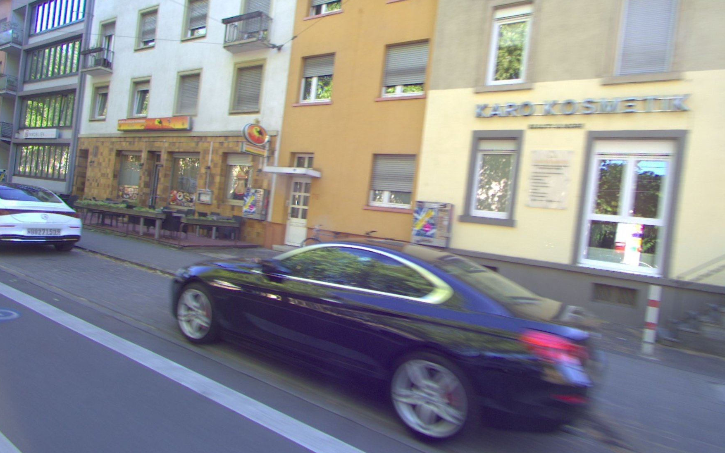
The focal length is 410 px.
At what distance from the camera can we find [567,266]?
27.3 ft

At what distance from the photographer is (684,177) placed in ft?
24.4

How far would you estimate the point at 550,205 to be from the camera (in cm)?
867

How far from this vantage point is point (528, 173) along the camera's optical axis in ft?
29.4

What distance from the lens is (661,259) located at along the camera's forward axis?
25.3 ft

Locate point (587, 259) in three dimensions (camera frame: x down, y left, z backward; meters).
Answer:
(0.66, -4.69, -8.38)

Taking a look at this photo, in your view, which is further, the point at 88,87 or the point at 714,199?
the point at 88,87

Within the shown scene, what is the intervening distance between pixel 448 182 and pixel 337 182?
13.0 ft

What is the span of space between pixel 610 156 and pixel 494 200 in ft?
8.15

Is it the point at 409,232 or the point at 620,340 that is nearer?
the point at 620,340

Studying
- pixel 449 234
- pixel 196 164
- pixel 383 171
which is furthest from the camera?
pixel 196 164

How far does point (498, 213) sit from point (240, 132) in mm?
9952

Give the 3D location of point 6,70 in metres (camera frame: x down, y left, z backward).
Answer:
(-9.85, 23.38, -27.37)

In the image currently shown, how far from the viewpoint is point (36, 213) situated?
8.77 m

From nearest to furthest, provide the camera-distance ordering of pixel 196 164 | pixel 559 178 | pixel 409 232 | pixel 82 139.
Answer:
1. pixel 559 178
2. pixel 409 232
3. pixel 196 164
4. pixel 82 139

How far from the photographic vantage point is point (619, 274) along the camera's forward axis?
784cm

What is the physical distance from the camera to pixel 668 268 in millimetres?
7524

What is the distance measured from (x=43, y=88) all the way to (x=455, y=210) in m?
26.9

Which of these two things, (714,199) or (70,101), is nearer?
(714,199)

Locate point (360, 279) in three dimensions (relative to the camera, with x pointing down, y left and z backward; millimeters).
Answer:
(462, 15, -3676)

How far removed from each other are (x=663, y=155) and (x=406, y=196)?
6.03 meters

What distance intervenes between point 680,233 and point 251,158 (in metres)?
11.7

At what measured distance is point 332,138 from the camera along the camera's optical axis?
42.2ft
